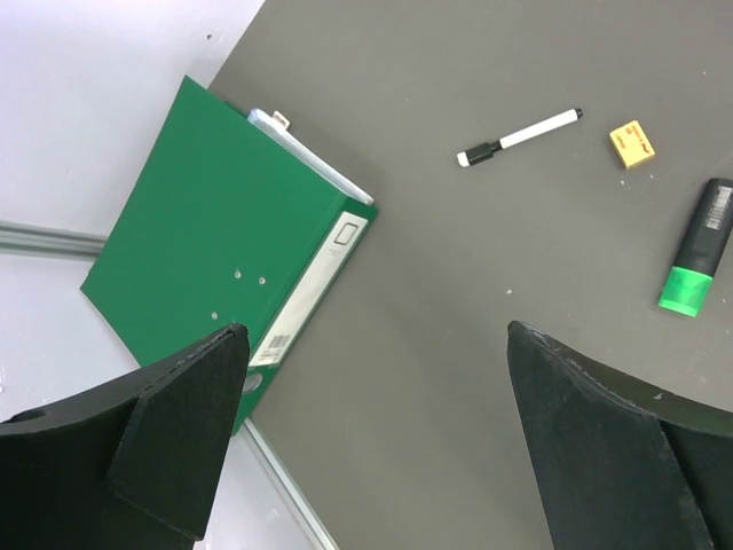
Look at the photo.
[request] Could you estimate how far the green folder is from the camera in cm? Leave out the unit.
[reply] 46.3
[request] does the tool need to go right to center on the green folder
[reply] no
